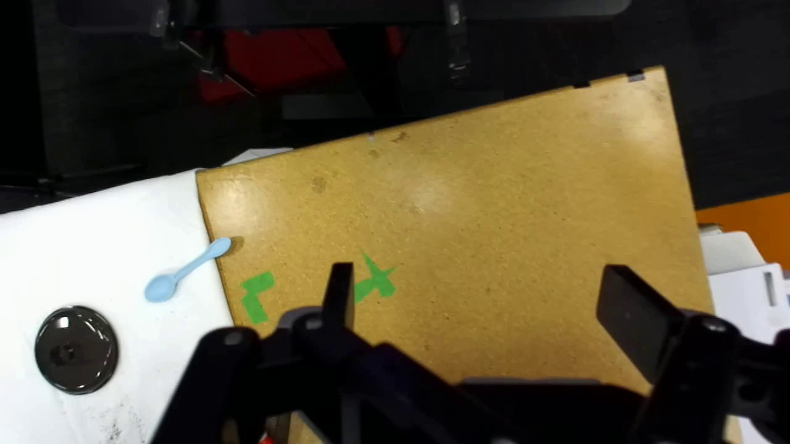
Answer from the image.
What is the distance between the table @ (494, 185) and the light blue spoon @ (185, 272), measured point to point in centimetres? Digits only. 41.1
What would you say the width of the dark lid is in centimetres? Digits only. 11.2
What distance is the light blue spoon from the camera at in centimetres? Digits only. 59.1
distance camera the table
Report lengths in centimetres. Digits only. 55.3
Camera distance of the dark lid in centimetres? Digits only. 60.3
